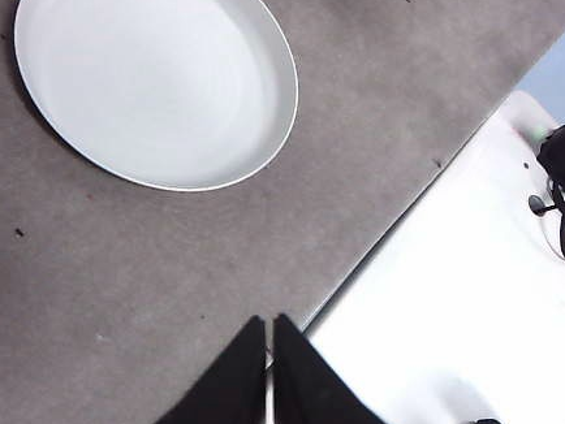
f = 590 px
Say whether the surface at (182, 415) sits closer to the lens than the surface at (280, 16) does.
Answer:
yes
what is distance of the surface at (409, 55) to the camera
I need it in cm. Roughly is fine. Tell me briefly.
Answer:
Looks like 51 cm.
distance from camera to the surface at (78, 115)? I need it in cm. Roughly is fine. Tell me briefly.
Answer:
35 cm or so.
